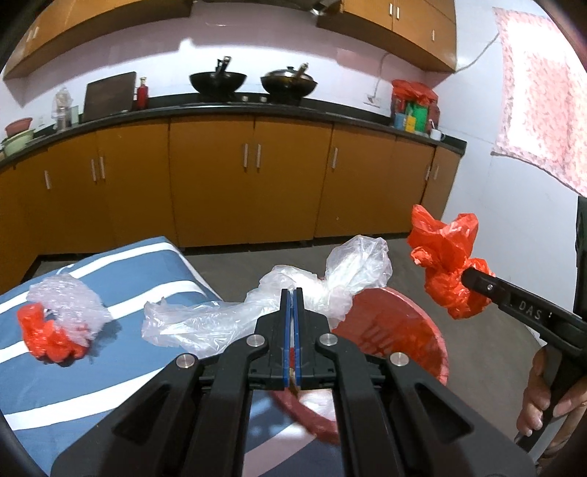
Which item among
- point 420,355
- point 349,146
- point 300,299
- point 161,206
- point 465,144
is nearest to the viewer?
point 300,299

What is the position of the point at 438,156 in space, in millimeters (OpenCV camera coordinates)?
(977, -554, 1224)

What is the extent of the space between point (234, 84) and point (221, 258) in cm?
92.6

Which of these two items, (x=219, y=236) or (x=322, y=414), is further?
(x=219, y=236)

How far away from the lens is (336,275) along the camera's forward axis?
15.5 centimetres

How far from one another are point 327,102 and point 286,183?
83.0cm

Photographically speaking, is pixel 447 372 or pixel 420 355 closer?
pixel 447 372

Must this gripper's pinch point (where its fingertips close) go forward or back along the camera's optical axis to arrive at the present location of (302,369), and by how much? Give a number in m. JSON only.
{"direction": "back", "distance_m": 0.064}

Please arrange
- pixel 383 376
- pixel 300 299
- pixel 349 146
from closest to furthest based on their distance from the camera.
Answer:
1. pixel 383 376
2. pixel 300 299
3. pixel 349 146

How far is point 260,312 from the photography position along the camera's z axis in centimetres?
12.7

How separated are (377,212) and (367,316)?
107.2 centimetres

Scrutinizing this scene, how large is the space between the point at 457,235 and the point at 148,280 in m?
0.408

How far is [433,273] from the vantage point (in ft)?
0.602

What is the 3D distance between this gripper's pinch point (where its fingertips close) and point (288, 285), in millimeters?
12

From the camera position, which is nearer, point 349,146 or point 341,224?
point 349,146

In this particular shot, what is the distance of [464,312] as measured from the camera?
0.525 feet

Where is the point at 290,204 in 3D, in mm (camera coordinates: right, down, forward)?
(-16, -171, 1146)

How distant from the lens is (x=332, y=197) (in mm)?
1193

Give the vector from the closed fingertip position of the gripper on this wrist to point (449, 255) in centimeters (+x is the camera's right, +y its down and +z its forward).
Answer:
(13.8, -1.9, 3.5)

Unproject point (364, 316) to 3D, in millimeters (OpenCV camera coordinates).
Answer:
(136, 149, 400)

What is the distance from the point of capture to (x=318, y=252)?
1.317 metres

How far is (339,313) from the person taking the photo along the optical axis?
0.141 meters

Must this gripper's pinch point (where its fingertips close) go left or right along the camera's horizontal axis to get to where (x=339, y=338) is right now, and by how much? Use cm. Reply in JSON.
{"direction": "right", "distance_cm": 1.8}

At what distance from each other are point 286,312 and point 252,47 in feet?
5.309

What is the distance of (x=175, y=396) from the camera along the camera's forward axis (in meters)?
0.047

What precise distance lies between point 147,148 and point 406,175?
1.417 meters

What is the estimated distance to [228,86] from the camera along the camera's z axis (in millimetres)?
921
